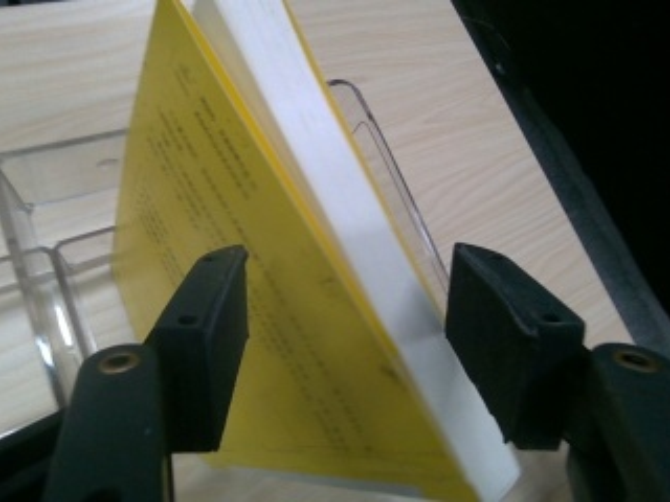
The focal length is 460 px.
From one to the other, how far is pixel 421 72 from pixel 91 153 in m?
0.346

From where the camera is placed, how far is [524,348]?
0.236 ft

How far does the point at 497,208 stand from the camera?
0.431 m

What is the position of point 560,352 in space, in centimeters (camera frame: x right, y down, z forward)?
(3.4, 1.5, 7.1)

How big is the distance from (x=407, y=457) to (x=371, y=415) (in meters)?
0.014

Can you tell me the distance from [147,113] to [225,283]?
0.094m

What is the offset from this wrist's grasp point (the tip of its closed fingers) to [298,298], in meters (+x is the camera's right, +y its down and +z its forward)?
(-0.012, 0.005, 0.011)

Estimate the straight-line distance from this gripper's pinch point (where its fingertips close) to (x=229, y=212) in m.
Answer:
0.043

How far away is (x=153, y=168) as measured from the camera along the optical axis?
15.9cm

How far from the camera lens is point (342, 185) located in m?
0.116

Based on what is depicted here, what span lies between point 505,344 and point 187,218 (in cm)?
11.4

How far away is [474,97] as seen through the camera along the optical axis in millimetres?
458

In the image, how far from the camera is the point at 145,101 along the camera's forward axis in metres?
0.144

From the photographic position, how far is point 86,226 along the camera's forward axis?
0.944 feet

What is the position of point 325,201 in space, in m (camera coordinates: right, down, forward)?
(-0.002, -0.012, 0.113)

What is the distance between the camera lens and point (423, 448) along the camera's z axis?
0.115m

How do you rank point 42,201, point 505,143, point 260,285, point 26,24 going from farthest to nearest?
point 505,143, point 26,24, point 42,201, point 260,285

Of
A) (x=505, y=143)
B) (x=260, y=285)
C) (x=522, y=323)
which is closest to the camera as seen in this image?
(x=522, y=323)

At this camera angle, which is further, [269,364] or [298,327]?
[269,364]

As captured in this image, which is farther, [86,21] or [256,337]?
[86,21]

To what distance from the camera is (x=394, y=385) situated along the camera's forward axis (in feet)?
0.367

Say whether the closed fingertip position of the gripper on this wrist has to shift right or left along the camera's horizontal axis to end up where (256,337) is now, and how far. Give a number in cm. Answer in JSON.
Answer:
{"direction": "left", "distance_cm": 2.9}

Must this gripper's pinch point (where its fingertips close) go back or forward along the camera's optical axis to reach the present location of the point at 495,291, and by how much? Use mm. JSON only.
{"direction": "back", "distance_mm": 33}

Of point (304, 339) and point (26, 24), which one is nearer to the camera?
point (304, 339)

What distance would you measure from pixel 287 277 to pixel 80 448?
79 millimetres

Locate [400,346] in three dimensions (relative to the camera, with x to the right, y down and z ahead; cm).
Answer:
(1.6, 2.3, 11.3)

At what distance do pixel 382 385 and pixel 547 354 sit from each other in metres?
0.052
